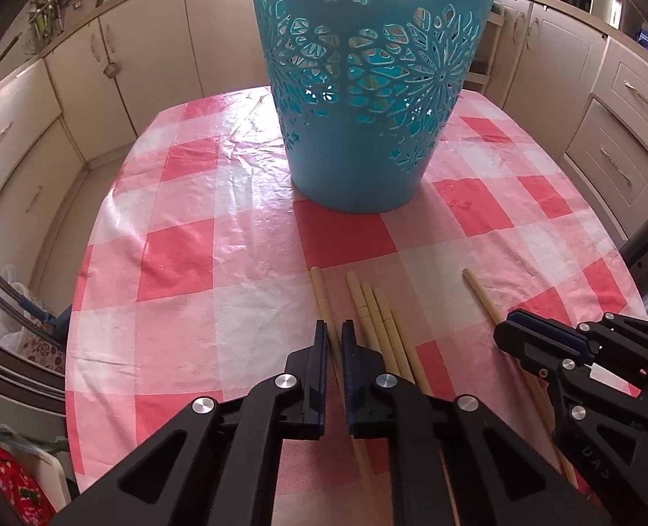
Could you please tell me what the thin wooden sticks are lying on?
The checked tablecloth
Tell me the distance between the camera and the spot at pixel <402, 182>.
In camera coordinates, the spot at pixel <402, 182> has a depth of 16cm.
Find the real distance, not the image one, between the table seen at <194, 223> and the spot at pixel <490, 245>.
Measured point to point, the table seen at <194, 223> and the spot at pixel <490, 245> are 22cm apart.
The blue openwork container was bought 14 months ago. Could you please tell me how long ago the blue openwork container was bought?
14 months ago
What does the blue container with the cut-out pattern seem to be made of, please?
Plastic, it seems
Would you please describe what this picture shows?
Black gripper jaws reach over a round table in a kitchen, where several thin wooden sticks and a blue openwork container rest on a red-and-white checked covering.
